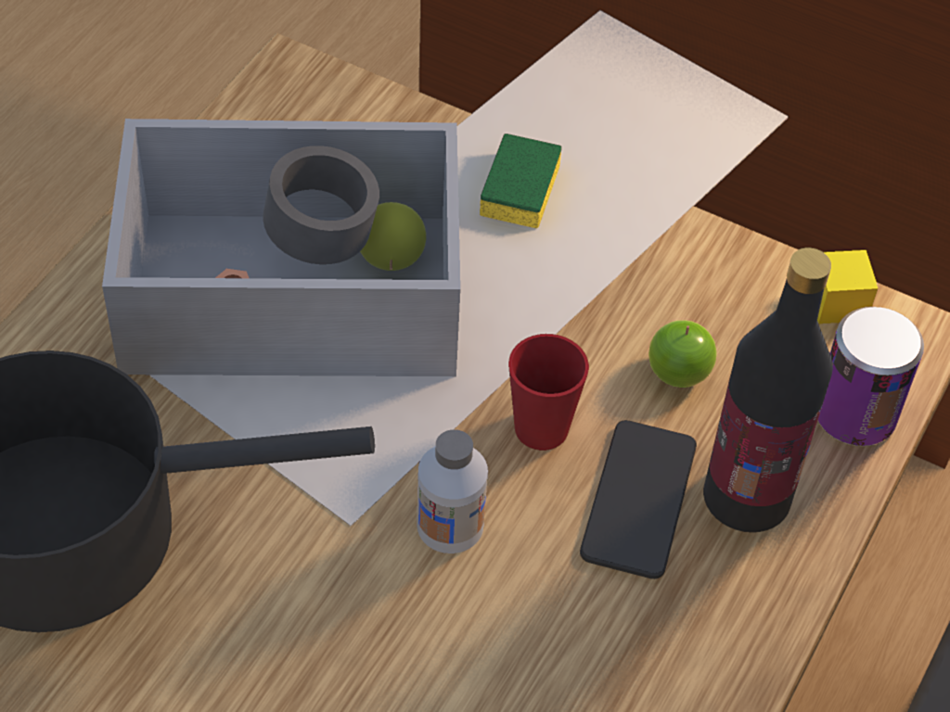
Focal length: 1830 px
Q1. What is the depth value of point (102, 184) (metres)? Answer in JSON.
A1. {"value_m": 2.63}

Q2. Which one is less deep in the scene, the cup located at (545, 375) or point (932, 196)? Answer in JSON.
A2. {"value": "cup located at (545, 375)"}

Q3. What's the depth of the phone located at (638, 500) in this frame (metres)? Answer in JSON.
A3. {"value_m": 1.55}

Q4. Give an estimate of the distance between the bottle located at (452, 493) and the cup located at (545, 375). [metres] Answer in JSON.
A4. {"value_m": 0.18}

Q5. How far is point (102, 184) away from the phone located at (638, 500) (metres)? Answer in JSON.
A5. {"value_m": 1.32}

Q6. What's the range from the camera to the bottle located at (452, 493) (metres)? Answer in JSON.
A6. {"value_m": 1.46}

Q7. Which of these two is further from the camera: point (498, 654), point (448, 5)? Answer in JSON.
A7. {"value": "point (448, 5)"}

